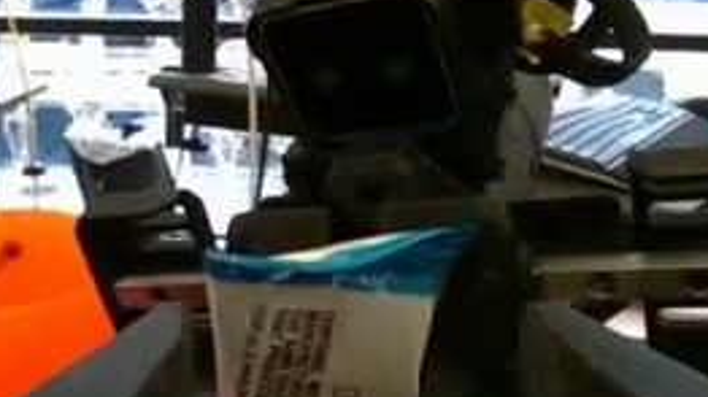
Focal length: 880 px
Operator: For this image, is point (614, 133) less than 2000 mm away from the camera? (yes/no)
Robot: yes
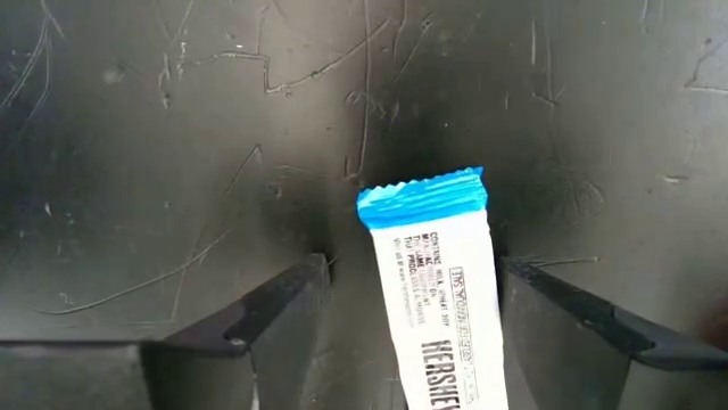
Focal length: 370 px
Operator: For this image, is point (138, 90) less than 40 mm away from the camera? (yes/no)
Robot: no
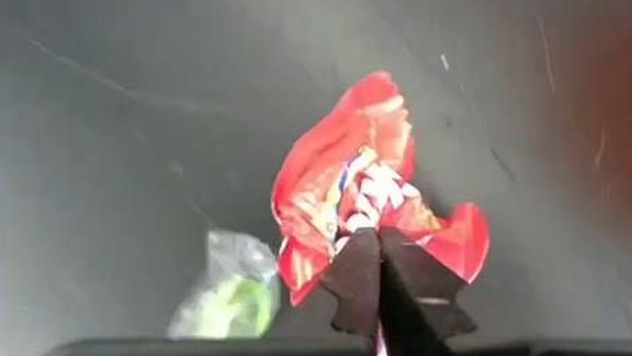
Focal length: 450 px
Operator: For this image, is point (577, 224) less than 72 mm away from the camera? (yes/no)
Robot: no
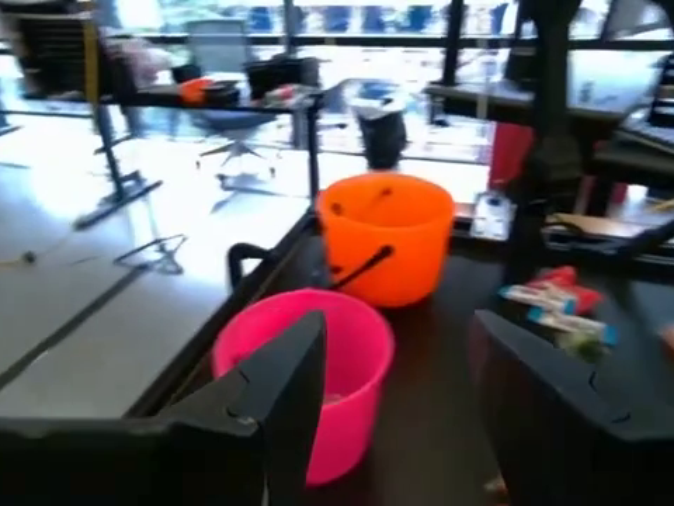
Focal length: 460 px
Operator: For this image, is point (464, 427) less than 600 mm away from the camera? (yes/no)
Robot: yes
